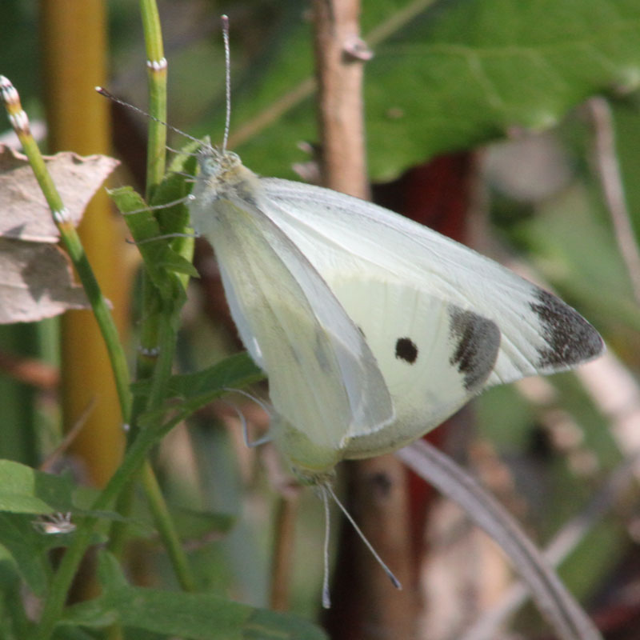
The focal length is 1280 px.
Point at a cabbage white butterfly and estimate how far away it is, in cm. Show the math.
Location: (365, 313)
Endpoints: (193, 225), (565, 369)
Size in pixels = √((565 - 193)² + (369 - 225)²) = 399 px
Actual size ≈ 2.6 cm
Depth = focal length · actual size / size in pixels = 1280 · 2.6 / 399 = 8.3 cm
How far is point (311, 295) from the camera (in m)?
0.081
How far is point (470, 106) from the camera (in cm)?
9.8
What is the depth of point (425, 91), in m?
0.099
